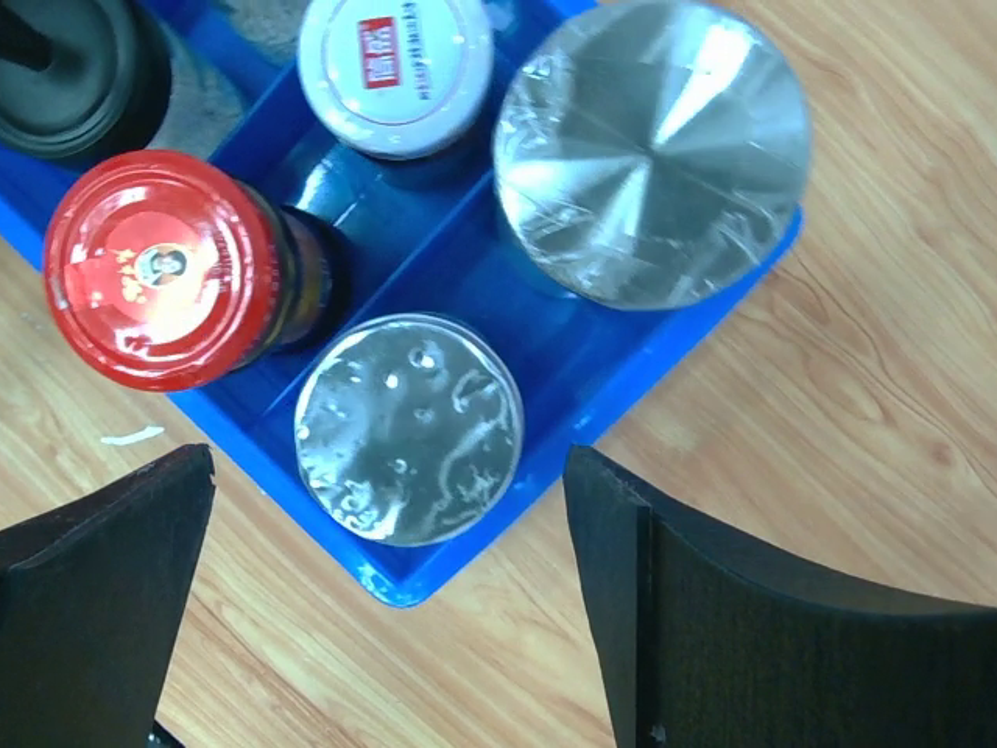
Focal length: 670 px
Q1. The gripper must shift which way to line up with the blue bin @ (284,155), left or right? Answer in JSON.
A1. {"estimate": "left"}

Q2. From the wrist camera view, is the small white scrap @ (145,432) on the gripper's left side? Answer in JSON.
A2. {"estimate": true}

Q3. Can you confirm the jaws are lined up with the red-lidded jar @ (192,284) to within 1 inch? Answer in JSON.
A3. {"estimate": false}

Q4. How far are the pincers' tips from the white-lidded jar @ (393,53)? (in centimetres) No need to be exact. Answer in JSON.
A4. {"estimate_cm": 13}

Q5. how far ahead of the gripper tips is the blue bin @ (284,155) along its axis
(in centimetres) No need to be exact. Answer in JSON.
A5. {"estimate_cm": 19}

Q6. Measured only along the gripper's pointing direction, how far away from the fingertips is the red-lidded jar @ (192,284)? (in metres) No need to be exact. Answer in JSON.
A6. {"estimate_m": 0.05}

